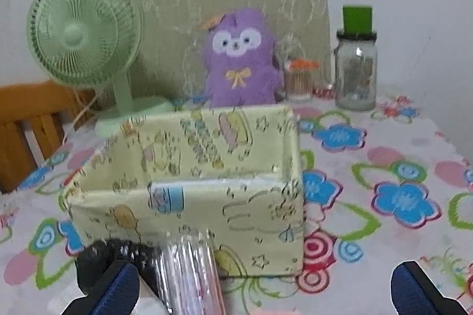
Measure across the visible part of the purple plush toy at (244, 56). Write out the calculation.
True size: about 13.1 cm
Edge pixels: (203, 60), (273, 54)
Size in the image = sqrt((273 - 203)^2 + (60 - 54)^2) = 70 px
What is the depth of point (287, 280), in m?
0.27
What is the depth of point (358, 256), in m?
0.28
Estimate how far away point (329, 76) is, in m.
0.67
